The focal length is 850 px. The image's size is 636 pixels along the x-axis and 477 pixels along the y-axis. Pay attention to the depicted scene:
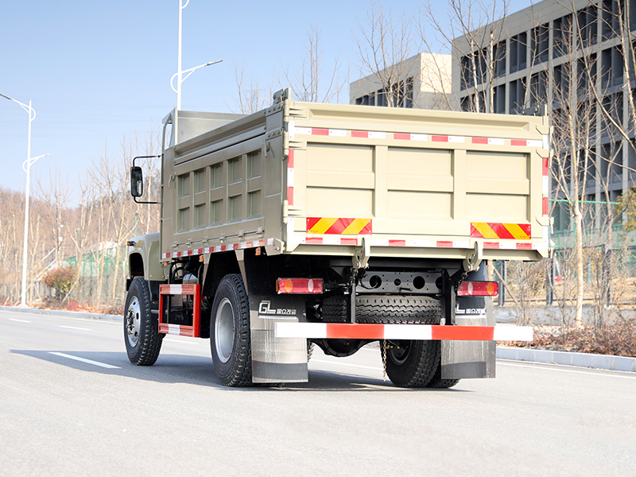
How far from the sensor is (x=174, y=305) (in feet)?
37.8

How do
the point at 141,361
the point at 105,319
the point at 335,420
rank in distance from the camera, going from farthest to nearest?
the point at 105,319 > the point at 141,361 > the point at 335,420

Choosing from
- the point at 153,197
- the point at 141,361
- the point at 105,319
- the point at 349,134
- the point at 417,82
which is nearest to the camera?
the point at 349,134

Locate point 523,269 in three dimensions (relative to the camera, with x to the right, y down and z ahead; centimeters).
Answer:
(453, 69, 1871)

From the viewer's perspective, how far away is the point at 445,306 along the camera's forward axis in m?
9.21

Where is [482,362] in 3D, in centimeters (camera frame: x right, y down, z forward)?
(182, 137, 938)

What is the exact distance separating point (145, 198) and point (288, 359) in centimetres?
3621

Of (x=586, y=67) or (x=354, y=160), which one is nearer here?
(x=354, y=160)

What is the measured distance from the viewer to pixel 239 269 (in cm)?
976

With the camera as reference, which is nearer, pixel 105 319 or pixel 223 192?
pixel 223 192

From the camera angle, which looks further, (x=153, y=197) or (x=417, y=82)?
(x=153, y=197)

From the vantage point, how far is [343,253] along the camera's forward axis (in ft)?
28.0

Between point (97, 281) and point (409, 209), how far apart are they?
122ft

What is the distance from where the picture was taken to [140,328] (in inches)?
484

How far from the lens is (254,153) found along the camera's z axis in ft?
30.2

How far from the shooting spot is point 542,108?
9.30 m

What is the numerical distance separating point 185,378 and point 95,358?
3422 mm

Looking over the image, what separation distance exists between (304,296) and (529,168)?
9.13ft

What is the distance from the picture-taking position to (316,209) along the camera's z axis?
27.8ft

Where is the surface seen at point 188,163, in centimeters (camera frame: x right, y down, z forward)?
(-167, -97, 1094)

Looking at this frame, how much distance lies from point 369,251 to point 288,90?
180 cm

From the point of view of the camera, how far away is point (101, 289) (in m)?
41.1

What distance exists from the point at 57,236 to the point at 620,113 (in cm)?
3312
